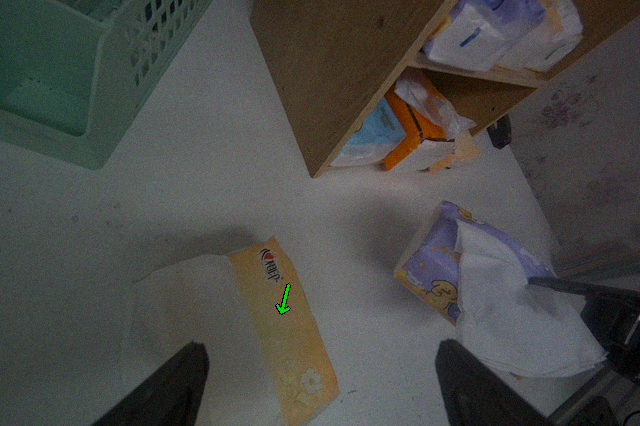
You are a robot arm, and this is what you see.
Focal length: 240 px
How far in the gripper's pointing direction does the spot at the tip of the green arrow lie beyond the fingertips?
approximately 7.3 cm
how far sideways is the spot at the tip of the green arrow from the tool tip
left by 3.3 cm
